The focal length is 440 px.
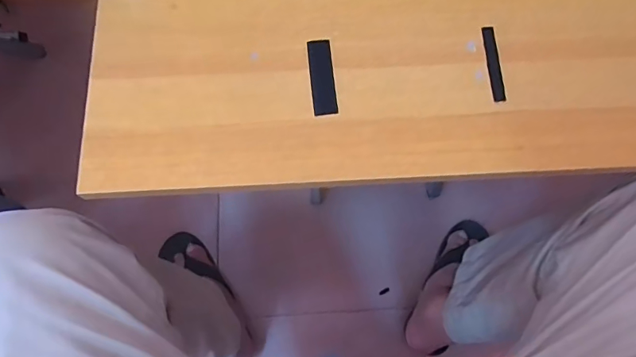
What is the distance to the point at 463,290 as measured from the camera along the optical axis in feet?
2.09

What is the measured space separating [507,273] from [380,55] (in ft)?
1.02

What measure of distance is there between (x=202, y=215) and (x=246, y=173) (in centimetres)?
51.2

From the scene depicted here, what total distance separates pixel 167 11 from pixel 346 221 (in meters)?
0.54

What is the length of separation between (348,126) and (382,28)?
97 millimetres

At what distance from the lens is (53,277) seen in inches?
12.32

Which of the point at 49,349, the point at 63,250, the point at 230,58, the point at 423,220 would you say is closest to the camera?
the point at 49,349

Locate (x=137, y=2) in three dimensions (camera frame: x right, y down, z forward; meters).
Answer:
(-0.154, -0.150, 0.379)

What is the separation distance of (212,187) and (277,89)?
0.315 ft

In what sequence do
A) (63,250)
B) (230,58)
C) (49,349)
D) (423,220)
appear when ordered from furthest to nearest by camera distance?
(423,220) > (230,58) > (63,250) > (49,349)

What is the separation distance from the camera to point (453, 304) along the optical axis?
2.087ft

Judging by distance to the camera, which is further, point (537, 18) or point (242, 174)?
point (537, 18)

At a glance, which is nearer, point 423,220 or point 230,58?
point 230,58

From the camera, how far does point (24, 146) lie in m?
0.86

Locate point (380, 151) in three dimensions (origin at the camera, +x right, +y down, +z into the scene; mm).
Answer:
(48, -21, 343)

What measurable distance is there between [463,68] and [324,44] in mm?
117

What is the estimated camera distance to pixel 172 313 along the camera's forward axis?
0.47 meters

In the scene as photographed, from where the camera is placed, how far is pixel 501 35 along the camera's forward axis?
37.8cm

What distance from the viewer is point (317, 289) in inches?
31.86

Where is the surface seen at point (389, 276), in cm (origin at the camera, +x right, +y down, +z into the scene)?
(13.2, 18.0, 81.4)

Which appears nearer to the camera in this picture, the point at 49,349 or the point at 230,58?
the point at 49,349

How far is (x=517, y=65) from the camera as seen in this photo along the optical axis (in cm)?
37.0

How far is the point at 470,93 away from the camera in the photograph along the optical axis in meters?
0.36
